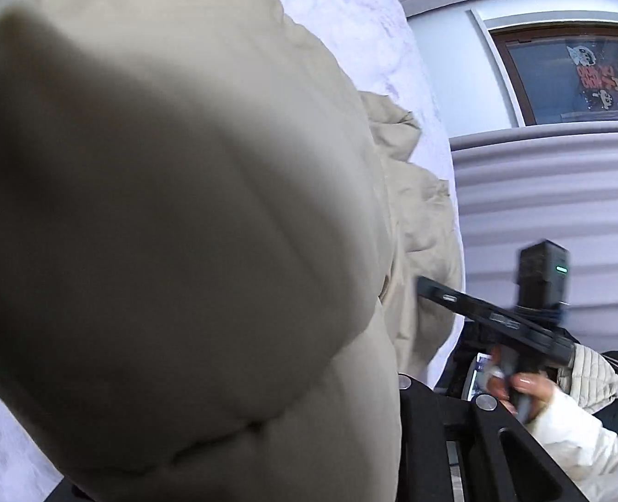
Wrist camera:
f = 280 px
What's the depth of the surface at <488, 177> in this frame?
[A] 0.343 m [B] 0.571 m [C] 0.950 m [D] 1.580 m
-> [C]
Between the surface at <450, 72> and the surface at <488, 177>, what's the distance?
[A] 0.302 m [B] 0.153 m [C] 0.597 m
-> [C]
Which has more distance from the camera: the surface at <420, 96> or the surface at <450, 72>?
[A] the surface at <420, 96> [B] the surface at <450, 72>
-> [B]
Quick one: depth of the surface at <521, 110>?
[A] 0.220 m [B] 0.914 m [C] 1.865 m [D] 0.448 m
-> [B]
